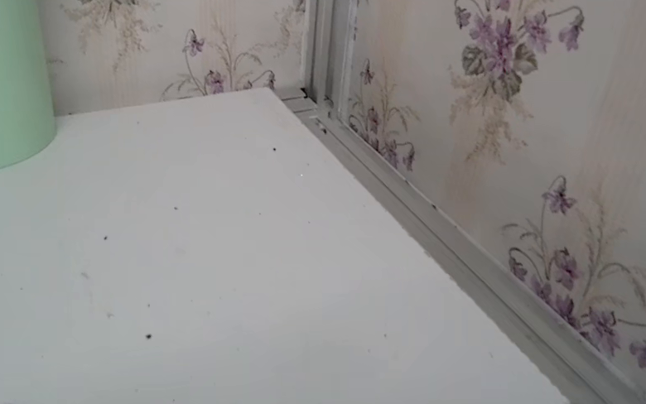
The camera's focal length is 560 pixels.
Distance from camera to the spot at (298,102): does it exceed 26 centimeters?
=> yes
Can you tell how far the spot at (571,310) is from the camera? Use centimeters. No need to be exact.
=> 42 centimeters
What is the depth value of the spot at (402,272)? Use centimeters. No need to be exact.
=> 36 centimeters
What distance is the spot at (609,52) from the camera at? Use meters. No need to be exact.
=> 0.35 meters
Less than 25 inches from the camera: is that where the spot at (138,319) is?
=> yes
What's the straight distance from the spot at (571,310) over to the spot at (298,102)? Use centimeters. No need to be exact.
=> 31 centimeters
